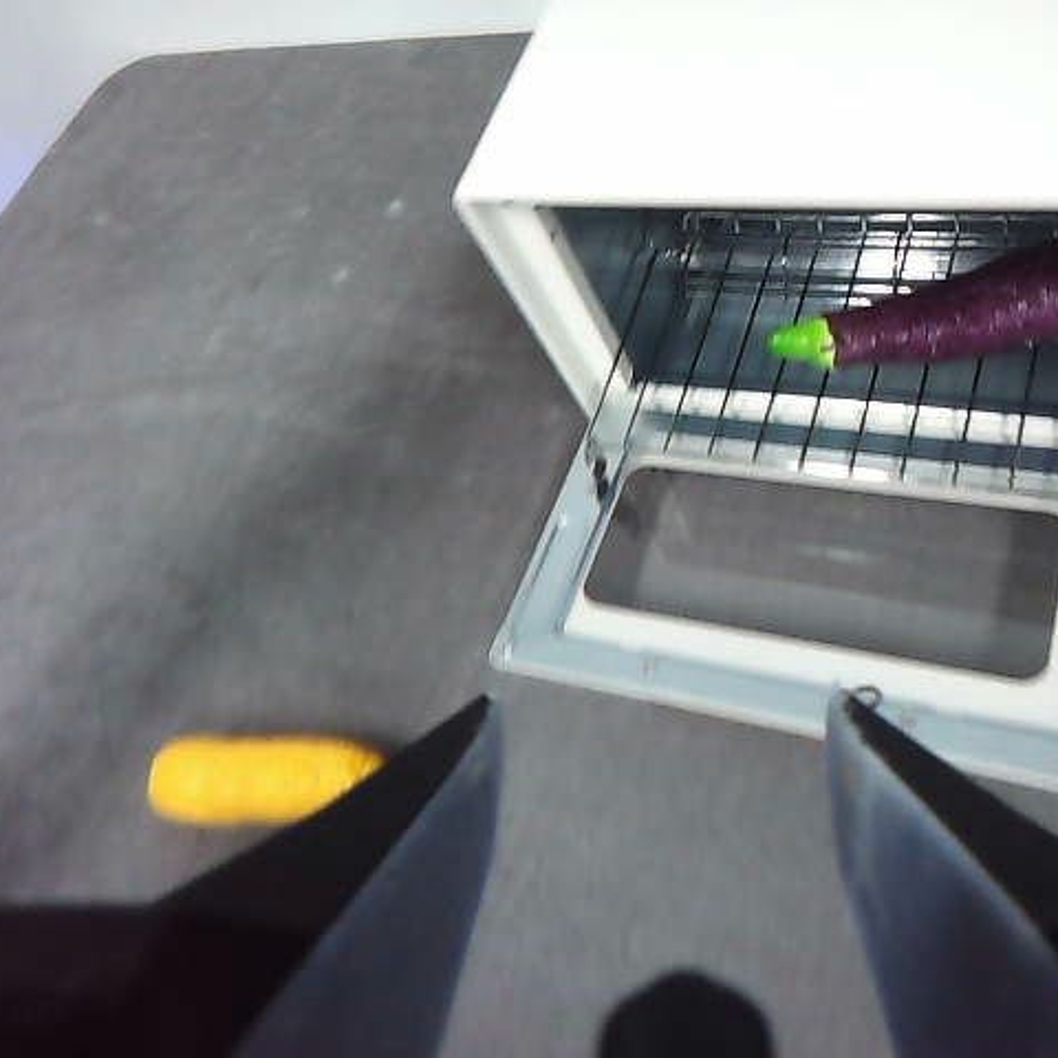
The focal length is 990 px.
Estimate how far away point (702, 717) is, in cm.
49.6
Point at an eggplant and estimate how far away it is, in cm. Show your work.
Position in the image: (986, 305)
Edges: (964, 275), (988, 353)
Span in the image = sqrt((988 - 964)^2 + (353 - 275)^2) = 82 px
Real span: about 3.5 cm
Distance = focal length * real span / span in the image = 990 * 3.5 / 82 = 42.3 cm
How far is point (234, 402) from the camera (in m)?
0.694
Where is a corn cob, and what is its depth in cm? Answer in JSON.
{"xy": [265, 776], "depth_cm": 49.6}
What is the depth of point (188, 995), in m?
0.057
